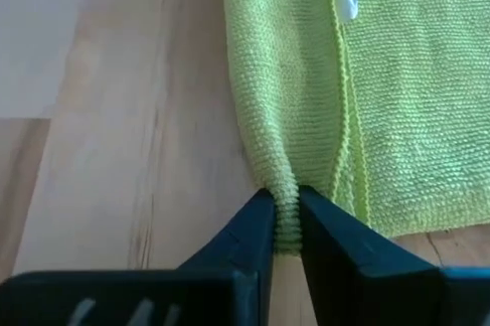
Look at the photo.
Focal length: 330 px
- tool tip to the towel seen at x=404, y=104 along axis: 13mm
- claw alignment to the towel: 41mm to the right, 30mm up
